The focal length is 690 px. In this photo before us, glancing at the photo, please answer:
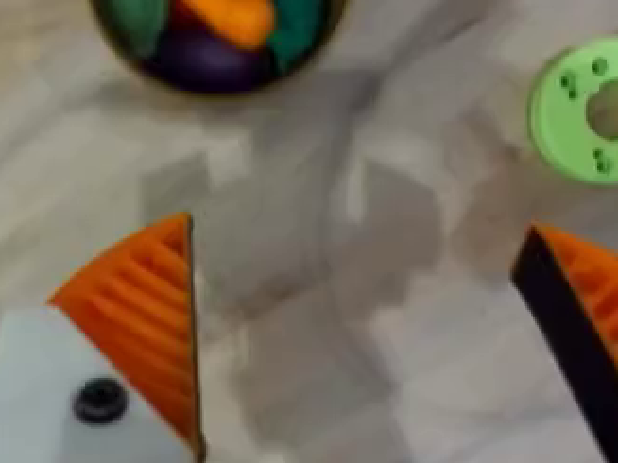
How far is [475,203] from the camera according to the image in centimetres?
48.1

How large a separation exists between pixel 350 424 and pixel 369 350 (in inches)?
2.00

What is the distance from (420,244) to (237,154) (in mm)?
136

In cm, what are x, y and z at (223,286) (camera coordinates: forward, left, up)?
(46.2, 5.7, -3.7)

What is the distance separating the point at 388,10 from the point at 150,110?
0.17 metres

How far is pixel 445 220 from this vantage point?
0.48 metres

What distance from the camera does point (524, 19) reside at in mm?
491

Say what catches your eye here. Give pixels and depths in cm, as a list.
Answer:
- orange carrot toy (227, 10): 39.3 cm

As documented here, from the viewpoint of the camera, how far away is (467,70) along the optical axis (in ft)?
1.59

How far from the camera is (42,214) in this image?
451 millimetres

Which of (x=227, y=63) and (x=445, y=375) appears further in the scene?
(x=445, y=375)

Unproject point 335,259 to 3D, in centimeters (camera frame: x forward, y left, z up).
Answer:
(47.0, -1.7, -1.9)

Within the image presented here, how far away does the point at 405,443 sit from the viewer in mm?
471

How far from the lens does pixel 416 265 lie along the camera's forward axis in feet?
1.56

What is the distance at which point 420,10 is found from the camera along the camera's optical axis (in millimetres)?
484

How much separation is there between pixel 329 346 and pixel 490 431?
4.64 inches
